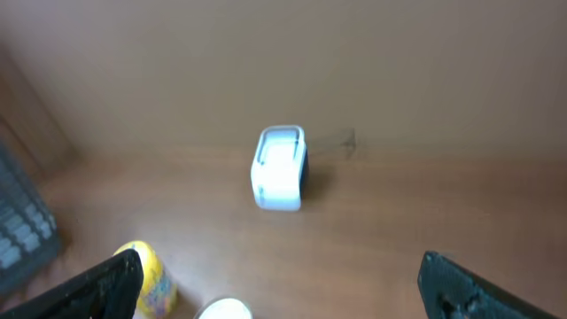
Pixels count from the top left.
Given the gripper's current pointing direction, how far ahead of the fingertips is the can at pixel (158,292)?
Approx. 187 millimeters.
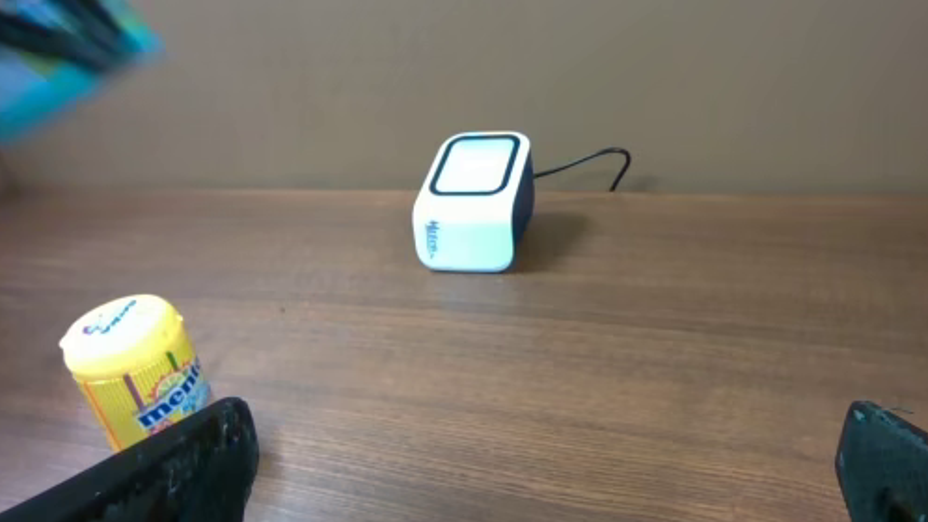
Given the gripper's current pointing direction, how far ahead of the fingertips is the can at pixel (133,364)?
Approx. 181 millimeters.
